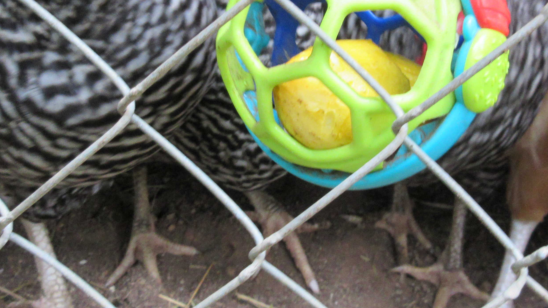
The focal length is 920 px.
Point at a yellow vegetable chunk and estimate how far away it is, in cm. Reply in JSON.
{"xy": [327, 106], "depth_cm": 47.6}
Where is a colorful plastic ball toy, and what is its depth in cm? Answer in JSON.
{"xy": [418, 2], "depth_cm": 44.2}
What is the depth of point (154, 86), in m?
0.587
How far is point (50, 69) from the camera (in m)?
0.571
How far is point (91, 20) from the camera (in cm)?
56.7
